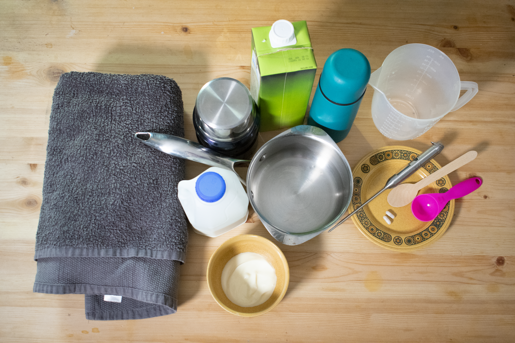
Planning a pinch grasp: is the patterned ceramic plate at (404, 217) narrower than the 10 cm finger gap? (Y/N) N
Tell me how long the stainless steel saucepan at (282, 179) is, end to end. 34.6 cm
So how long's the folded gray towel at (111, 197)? 35.6 cm
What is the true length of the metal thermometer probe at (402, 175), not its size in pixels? 21.4 cm
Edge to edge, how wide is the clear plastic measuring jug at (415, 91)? 13.5 cm
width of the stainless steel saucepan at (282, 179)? 17.2 cm
